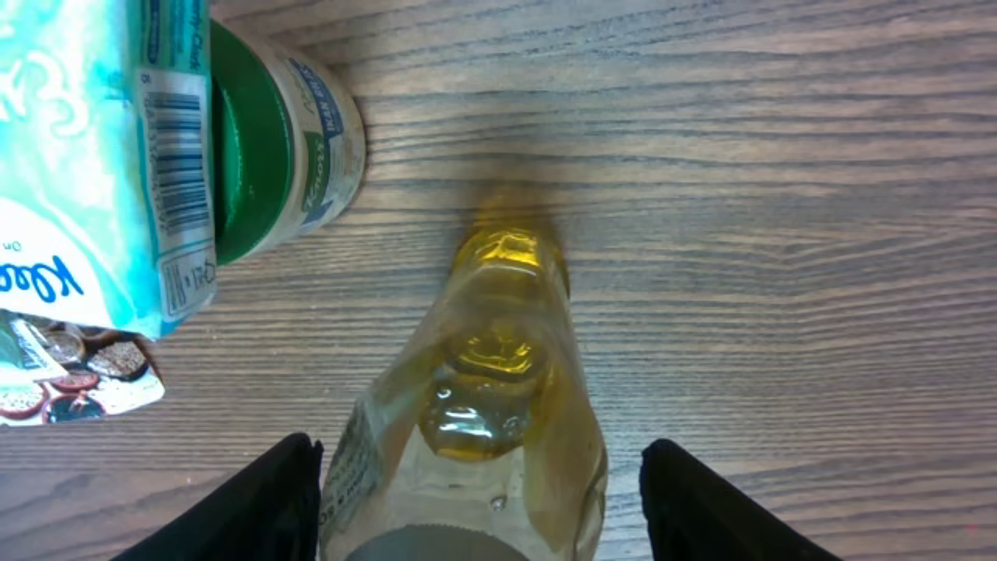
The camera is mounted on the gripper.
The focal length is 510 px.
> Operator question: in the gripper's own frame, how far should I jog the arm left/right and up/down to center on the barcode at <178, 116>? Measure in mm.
left: 58 millimeters, up: 60 millimeters
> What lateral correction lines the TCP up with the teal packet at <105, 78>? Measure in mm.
left: 60 millimeters
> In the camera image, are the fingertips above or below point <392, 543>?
above
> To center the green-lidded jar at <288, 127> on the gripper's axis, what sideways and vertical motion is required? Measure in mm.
left: 52 millimeters, up: 53 millimeters
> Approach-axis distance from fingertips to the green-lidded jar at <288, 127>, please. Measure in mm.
58 millimeters
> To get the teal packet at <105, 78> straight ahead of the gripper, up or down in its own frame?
up
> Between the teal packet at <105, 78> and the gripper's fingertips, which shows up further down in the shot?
the gripper's fingertips
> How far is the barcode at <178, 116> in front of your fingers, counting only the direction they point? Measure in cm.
2.5 centimeters
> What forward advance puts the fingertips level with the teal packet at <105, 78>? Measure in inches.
0.5 inches
